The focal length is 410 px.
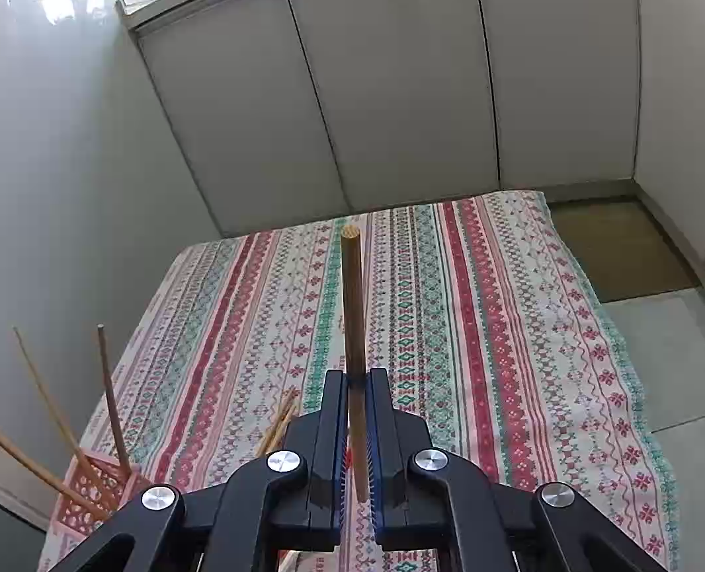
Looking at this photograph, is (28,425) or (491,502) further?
(28,425)

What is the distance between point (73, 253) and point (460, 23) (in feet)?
3.018

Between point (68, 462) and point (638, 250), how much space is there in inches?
51.89

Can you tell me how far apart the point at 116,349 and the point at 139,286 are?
159 mm

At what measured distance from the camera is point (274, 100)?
0.896 m

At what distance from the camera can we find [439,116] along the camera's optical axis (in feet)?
2.927

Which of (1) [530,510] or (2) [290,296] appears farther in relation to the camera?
(2) [290,296]

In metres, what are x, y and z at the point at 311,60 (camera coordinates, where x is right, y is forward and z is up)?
(-0.096, 0.823, 0.512)

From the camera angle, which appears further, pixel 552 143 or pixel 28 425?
pixel 552 143

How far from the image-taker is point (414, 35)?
764mm

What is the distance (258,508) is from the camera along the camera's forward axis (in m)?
0.066

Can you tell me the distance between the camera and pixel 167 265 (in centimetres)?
92.9

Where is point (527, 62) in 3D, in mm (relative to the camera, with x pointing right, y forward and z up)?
(399, 769, 511)

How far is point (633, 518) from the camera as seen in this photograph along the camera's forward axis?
0.726 ft

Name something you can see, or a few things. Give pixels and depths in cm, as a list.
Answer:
- pink basket (90, 493): 26.3 cm
- cloth (488, 309): 42.8 cm

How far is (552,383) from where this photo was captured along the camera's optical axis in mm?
341

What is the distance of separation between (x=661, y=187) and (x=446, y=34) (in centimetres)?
64.5

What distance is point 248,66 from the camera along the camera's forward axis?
0.839 metres
